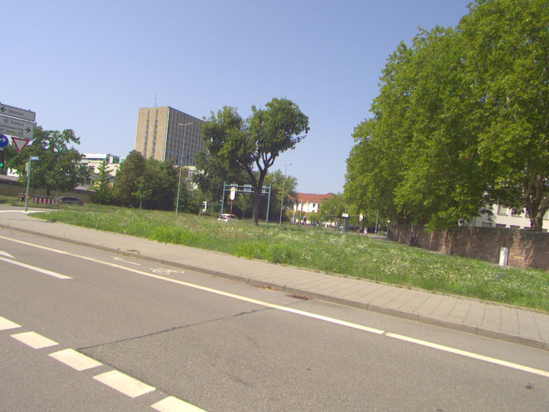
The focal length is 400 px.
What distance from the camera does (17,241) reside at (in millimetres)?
12203

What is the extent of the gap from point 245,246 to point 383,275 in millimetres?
4768

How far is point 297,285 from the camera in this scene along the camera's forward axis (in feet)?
31.2

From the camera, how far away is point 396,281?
36.5ft

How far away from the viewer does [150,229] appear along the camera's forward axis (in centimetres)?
1691

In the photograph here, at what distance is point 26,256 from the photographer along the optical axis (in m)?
9.29

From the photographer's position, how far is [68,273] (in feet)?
25.8

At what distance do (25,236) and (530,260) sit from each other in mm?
26188

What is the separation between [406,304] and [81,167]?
2608 inches

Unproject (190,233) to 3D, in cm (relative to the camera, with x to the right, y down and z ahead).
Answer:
(-329, 105, 1529)

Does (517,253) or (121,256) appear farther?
(517,253)

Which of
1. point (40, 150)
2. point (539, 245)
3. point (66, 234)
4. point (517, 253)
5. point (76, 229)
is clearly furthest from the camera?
point (40, 150)

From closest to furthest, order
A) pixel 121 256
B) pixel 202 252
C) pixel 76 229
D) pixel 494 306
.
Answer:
pixel 494 306 < pixel 121 256 < pixel 202 252 < pixel 76 229

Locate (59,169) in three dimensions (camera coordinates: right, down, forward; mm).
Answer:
(-28889, -4729, 52205)

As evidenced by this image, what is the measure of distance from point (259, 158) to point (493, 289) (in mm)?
24528

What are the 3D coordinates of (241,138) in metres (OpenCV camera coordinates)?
(-2.61, -5.13, 31.56)

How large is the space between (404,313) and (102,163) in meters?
69.7

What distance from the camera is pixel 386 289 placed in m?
10.4

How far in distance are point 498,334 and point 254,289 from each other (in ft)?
15.9

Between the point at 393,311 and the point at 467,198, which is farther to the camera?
the point at 467,198

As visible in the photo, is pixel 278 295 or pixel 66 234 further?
pixel 66 234

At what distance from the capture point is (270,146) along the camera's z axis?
32.2m

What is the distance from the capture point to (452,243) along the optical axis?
111 ft
